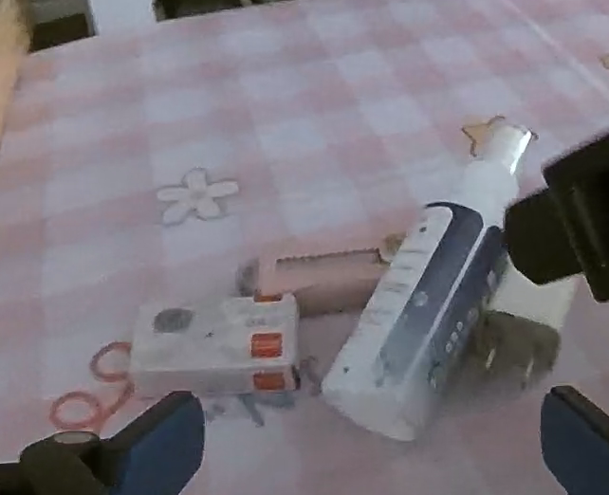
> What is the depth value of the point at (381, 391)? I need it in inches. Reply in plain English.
Seen from the camera, the point at (381, 391) lies at a depth of 7.6 inches.
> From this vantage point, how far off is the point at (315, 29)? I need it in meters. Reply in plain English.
The camera sees the point at (315, 29) at a depth of 0.412 meters.
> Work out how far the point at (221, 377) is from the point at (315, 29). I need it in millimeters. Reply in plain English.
From the point at (221, 377) to the point at (315, 29) it is 255 millimeters.
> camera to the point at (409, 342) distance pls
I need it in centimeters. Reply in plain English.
The point at (409, 342) has a depth from the camera of 19.9 centimeters.
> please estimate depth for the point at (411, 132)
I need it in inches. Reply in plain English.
Along the camera's viewing axis, the point at (411, 132) is 13.0 inches out.
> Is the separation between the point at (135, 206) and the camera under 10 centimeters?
No.
